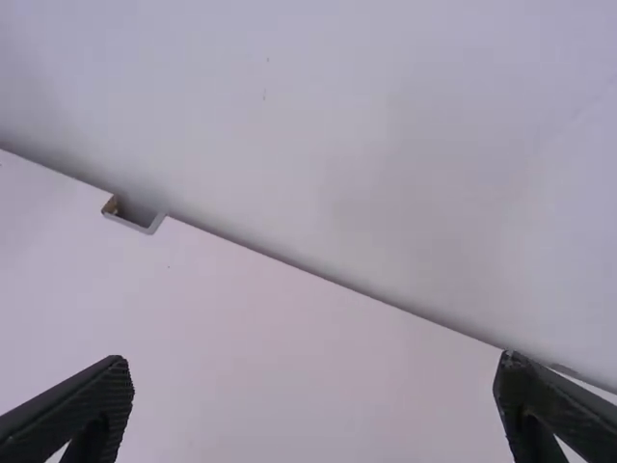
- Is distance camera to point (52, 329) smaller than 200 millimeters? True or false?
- false
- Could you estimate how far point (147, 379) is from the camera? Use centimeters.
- Depth: 35.3 centimeters.
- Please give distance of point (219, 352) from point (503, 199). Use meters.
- Around 0.301 meters, point to point.
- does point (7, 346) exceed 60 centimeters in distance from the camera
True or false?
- false
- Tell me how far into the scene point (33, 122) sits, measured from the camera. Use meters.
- I'd say 0.419 meters.
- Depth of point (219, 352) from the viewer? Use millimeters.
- Point (219, 352) sits about 383 millimeters away.
